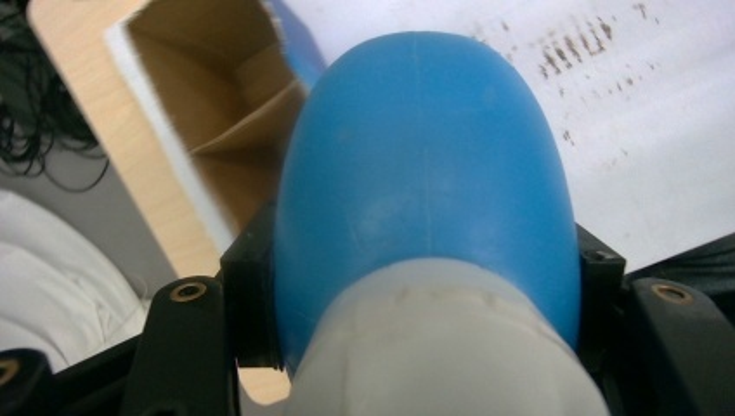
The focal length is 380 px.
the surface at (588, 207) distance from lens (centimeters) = 39
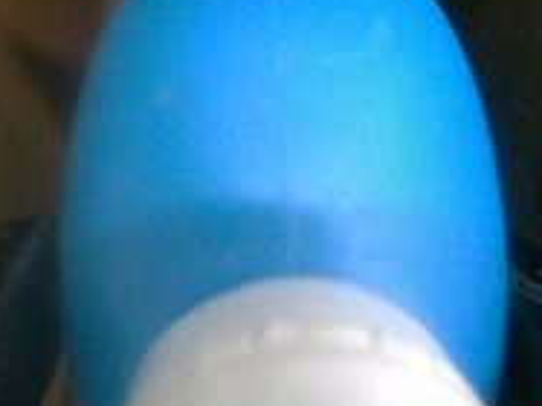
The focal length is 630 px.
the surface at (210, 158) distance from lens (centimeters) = 7
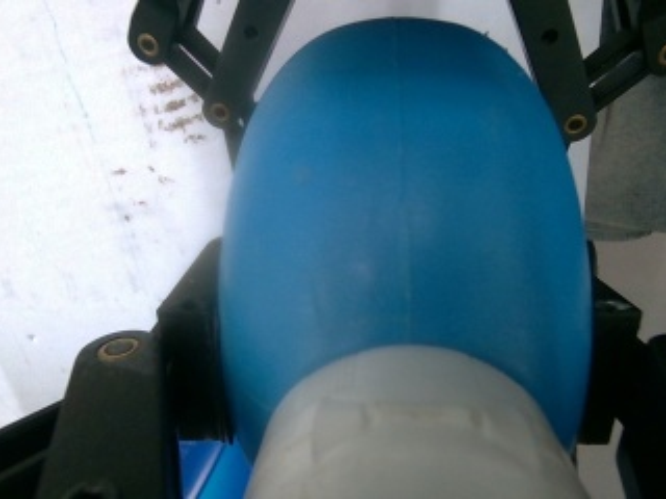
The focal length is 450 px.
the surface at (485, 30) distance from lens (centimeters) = 24
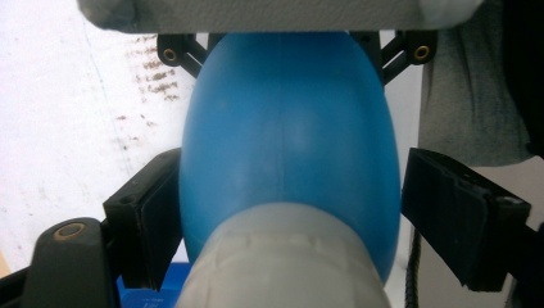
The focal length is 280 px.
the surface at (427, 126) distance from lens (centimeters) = 36
